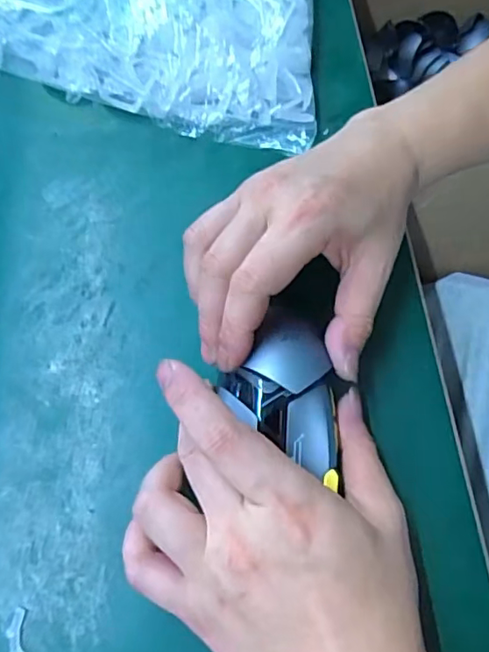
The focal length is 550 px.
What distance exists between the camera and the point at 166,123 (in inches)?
14.80

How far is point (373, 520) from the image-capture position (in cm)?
25.1

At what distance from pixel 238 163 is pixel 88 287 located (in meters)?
0.129

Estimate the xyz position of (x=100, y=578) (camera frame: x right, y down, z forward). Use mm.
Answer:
(-68, 120, 277)

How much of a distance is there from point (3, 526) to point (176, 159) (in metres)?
0.240

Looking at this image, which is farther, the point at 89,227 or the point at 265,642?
the point at 89,227

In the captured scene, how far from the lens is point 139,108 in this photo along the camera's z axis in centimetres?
38.2

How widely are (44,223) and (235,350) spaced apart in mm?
168

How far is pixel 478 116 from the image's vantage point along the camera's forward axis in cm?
29.8

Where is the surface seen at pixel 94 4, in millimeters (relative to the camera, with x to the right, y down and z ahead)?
(-103, -224, 377)

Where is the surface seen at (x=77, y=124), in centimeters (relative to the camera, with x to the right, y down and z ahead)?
(-11.5, -14.2, 38.4)

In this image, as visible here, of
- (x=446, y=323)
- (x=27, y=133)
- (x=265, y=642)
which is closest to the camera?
(x=265, y=642)

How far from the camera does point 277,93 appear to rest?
37.9 centimetres

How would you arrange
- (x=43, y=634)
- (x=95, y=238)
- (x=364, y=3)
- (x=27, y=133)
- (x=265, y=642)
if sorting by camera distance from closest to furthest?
(x=265, y=642) < (x=43, y=634) < (x=95, y=238) < (x=27, y=133) < (x=364, y=3)

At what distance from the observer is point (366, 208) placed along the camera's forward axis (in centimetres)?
27.0

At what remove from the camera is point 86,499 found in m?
0.291

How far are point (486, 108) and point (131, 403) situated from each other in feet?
0.845

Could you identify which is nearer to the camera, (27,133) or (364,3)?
(27,133)

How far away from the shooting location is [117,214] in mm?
357

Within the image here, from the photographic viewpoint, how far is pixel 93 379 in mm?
314

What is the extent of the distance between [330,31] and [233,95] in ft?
0.387

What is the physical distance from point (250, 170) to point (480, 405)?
25.3 cm
